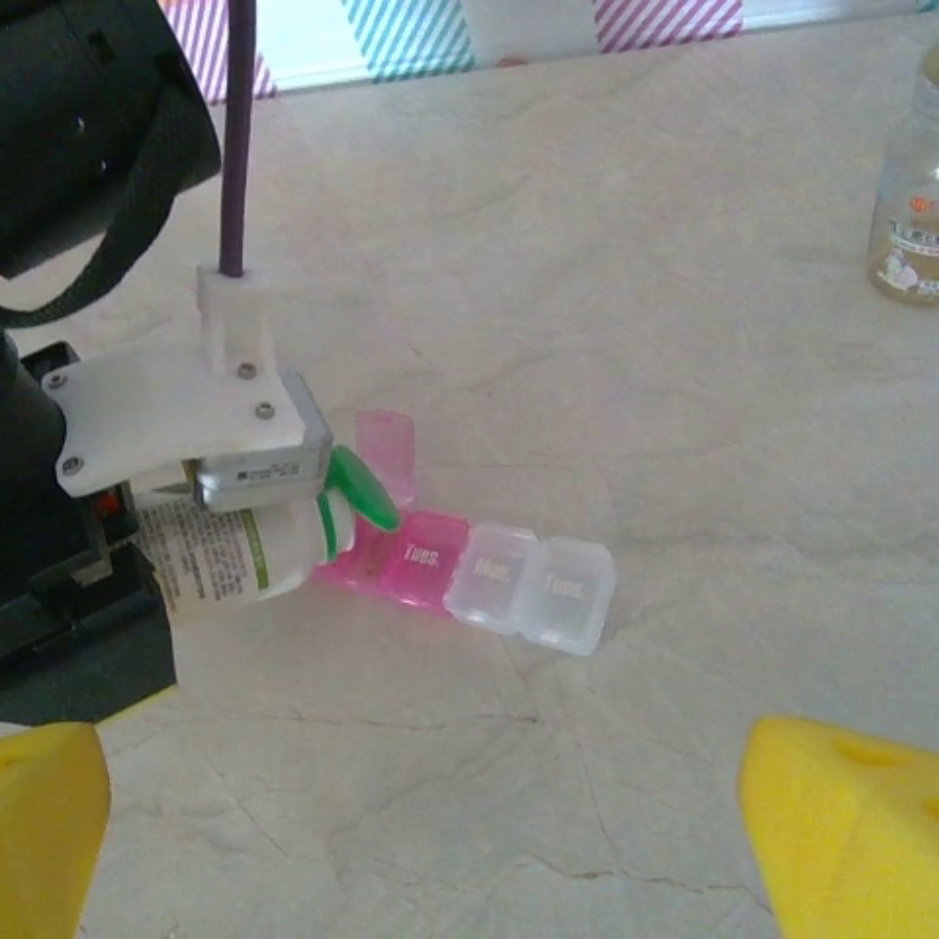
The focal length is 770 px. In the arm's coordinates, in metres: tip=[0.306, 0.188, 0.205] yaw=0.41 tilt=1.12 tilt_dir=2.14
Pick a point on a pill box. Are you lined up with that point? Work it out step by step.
Pill box: pixel (513, 578)
Spot straight below the gripper: (612, 930)
Error right in the image ≈ -0.016 m
Error up in the image ≈ 0.115 m
Image right, in the arm's axes = (cos(yaw), sin(yaw)) = (cos(0.41), sin(0.41)) = (0.917, 0.399)
Image up, in the arm's axes = (-sin(yaw), cos(yaw)) = (-0.399, 0.917)
Move = error right · image right + error up · image up = -0.016 · (0.917, 0.399) + 0.115 · (-0.399, 0.917) = (-0.061, 0.099) m
New position = tip + move = (0.306, 0.188) + (-0.061, 0.099) = (0.245, 0.287) m
Length of the move = √((-0.061)² + 0.099²) = 0.116 m
Lined up (within 0.02 m)? 0.116 ≥ 0.02, so no
